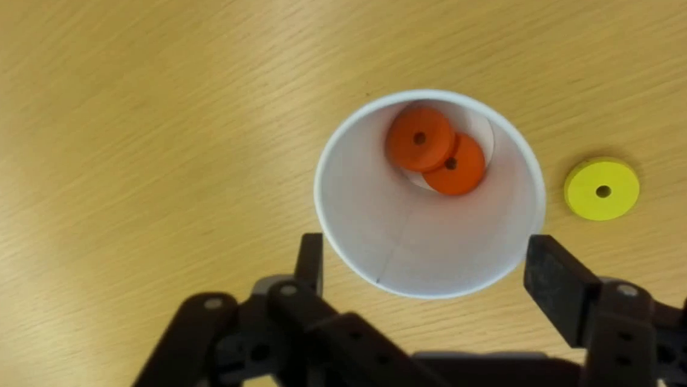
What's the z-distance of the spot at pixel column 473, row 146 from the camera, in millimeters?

251 millimeters

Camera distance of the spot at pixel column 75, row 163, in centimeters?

36.4 centimeters

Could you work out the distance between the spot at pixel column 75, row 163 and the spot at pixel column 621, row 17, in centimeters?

39.3 centimeters

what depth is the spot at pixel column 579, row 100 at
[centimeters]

24.5 centimeters

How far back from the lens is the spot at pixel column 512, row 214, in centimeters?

19.6 centimeters

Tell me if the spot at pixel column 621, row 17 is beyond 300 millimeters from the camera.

no

